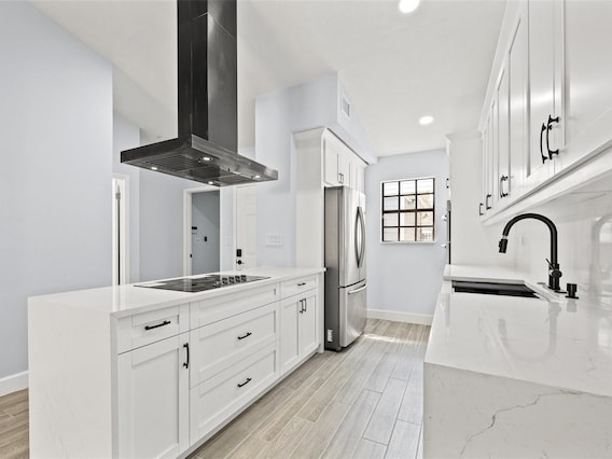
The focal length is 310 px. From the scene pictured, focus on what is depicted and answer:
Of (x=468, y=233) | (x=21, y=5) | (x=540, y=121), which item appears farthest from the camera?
(x=468, y=233)

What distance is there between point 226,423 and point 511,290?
2.10m

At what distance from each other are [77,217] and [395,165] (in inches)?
170

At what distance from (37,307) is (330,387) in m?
2.12

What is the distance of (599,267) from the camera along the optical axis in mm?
1405

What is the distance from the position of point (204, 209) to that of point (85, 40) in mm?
3684

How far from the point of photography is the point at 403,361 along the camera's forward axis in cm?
319

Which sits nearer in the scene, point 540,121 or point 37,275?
point 540,121

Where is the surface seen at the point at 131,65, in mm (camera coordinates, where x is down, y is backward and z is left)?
(-1677, -3055, 1782)

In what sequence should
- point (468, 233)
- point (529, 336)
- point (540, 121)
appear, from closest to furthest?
point (529, 336)
point (540, 121)
point (468, 233)

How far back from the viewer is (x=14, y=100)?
91.8 inches

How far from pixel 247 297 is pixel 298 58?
224cm

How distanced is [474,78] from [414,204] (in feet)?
7.10

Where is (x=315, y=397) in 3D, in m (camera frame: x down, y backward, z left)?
(1.32, -2.41, -0.07)

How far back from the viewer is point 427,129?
13.3 ft

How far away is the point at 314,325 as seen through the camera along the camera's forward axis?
3.20 meters

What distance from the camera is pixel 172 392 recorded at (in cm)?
154

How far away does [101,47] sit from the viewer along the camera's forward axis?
9.31ft

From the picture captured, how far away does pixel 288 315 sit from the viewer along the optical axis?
2681mm

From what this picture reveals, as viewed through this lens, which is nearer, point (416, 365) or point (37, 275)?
point (37, 275)

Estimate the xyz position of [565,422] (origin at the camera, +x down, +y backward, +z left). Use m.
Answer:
(0.35, -0.57, -0.46)

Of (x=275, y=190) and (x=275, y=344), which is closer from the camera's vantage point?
(x=275, y=344)

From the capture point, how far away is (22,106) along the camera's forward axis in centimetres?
238
